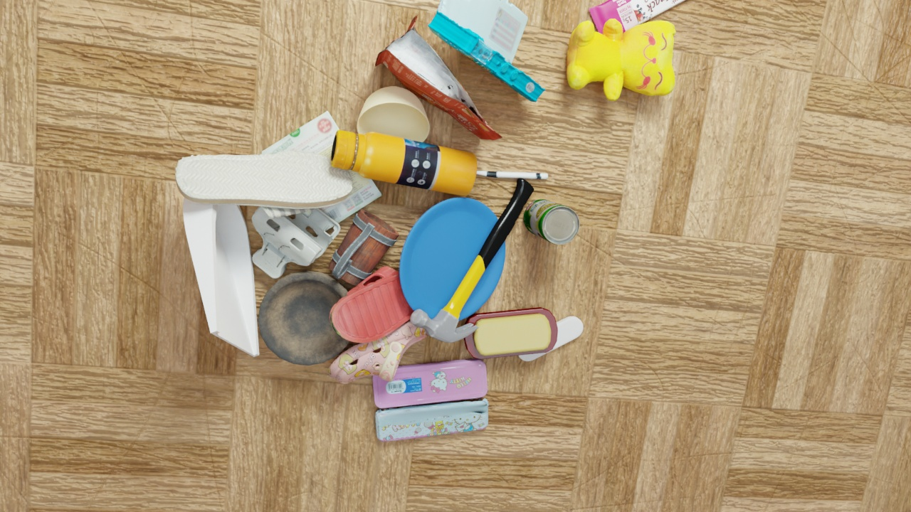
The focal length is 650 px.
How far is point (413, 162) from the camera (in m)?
1.042
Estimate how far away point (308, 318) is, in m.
1.093
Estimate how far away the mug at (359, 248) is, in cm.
110.1
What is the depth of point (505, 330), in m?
1.176
